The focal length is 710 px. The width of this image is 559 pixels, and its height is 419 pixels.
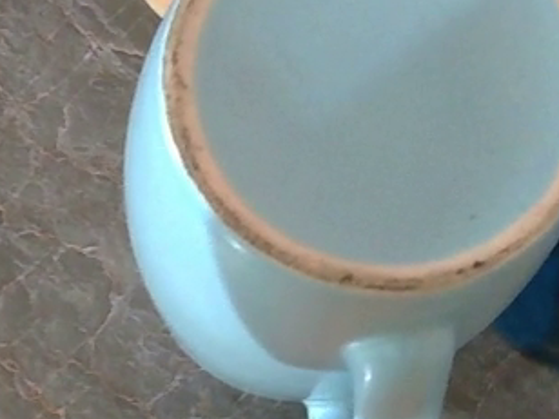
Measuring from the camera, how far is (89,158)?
196mm

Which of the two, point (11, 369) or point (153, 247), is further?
point (11, 369)

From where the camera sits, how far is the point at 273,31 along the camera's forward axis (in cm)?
9.6

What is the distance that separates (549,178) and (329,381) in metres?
0.044

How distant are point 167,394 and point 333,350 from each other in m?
0.094

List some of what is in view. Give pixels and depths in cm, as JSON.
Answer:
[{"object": "light blue mug", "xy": [354, 91], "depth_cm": 9.5}]

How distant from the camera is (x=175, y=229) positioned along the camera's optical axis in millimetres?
99

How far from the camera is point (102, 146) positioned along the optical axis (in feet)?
0.647

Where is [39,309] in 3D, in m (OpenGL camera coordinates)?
(-0.065, -0.027, -0.184)

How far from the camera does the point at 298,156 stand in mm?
92

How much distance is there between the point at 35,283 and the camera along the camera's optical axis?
0.186 m

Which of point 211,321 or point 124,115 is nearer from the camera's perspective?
point 211,321

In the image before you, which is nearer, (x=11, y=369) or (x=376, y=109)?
(x=376, y=109)

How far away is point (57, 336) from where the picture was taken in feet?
0.598

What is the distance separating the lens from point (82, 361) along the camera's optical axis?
0.181 meters

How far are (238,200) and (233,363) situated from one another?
3.8 centimetres

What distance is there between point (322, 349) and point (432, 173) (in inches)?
1.12

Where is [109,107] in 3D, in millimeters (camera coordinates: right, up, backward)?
(-48, 28, -200)
